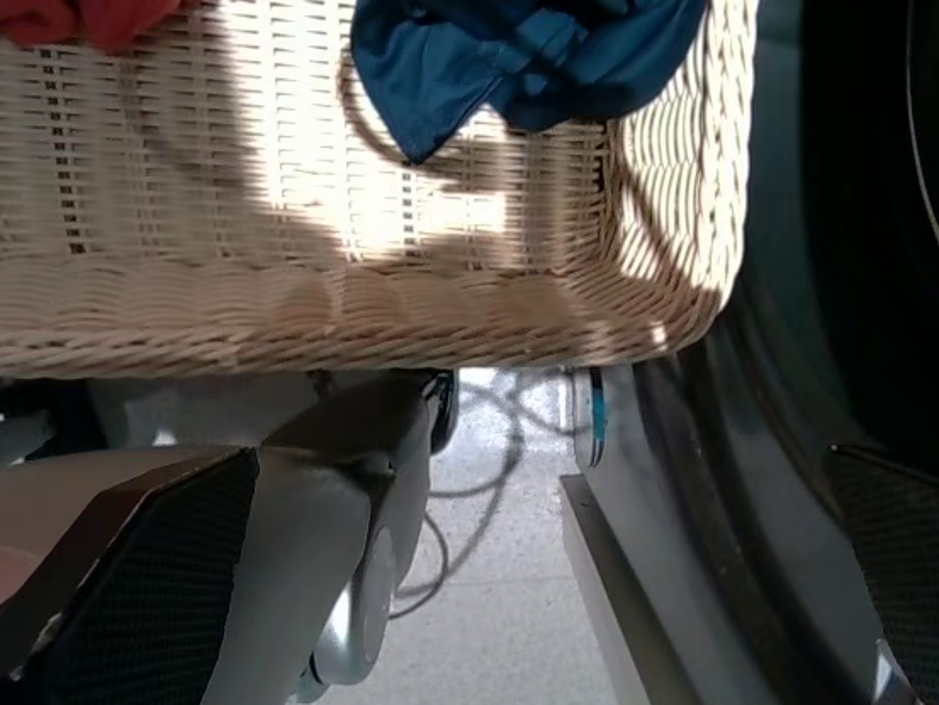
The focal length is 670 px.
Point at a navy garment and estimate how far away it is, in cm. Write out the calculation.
Pixel: (547, 77)
Edges: (364, 81), (666, 81)
Apparent size = 666 - 364 = 302 px
Physical size ~ 9.4 cm
Depth = focal length * physical size / apparent size = 670 * 9.4 / 302 = 20.9 cm
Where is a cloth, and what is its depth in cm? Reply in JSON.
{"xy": [109, 24], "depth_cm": 19.4}
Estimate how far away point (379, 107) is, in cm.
21.6
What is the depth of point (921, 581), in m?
0.083
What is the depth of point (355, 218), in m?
0.234
